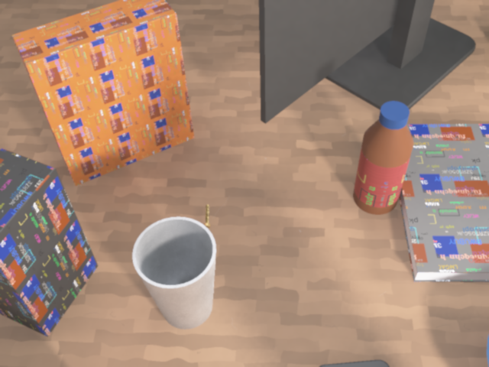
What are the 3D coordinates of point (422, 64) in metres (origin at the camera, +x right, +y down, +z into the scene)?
(0.265, -0.176, 0.872)

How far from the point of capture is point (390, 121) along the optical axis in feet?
2.007

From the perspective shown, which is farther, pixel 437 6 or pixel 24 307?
pixel 437 6

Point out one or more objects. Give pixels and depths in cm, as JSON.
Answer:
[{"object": "cup", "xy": [176, 264], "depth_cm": 63.4}]

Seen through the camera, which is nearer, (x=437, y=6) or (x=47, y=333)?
(x=47, y=333)

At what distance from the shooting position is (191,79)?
2.901 ft

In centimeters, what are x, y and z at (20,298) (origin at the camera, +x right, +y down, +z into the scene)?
(-21.5, 11.0, 56.4)

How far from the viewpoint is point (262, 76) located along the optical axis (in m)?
0.662

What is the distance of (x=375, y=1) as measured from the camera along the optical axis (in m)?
0.754

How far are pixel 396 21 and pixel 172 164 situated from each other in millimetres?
370

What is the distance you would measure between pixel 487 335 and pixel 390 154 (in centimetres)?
21.5

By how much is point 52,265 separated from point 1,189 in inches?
4.05

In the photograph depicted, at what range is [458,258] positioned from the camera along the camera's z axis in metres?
0.650

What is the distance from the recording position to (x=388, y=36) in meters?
0.917

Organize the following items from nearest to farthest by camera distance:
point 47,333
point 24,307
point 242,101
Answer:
point 24,307, point 47,333, point 242,101

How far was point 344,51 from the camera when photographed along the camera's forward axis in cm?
76.7

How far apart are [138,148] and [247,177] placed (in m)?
0.148

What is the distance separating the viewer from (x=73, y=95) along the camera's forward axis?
2.164 ft
